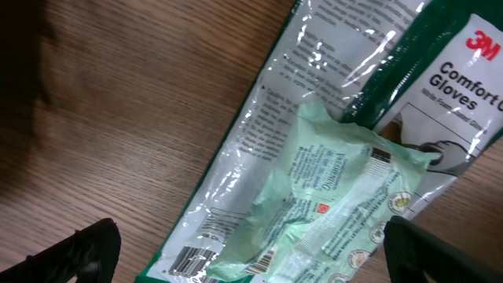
In which direction and by how much should the end effector translate sideways to align with the glove packet at pixel (330,181)? (Unit: mm) Just the number. Count right as positive.

39

How far forward, along the gripper's axis, is the glove packet at pixel (330,181) from the tips of the jaws? (Unit: mm) Just the number.

31

